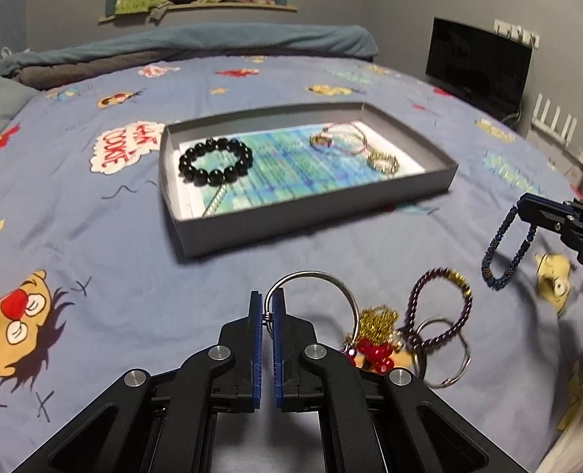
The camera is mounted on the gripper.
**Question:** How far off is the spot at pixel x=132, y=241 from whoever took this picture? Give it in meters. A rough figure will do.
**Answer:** around 0.19 meters

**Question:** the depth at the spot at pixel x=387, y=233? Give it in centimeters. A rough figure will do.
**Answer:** around 22 centimeters

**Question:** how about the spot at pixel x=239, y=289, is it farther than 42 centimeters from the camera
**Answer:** nope

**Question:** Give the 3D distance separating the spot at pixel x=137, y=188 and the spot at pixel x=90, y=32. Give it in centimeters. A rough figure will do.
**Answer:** around 221 centimeters

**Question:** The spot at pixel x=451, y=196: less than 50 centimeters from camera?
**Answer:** yep

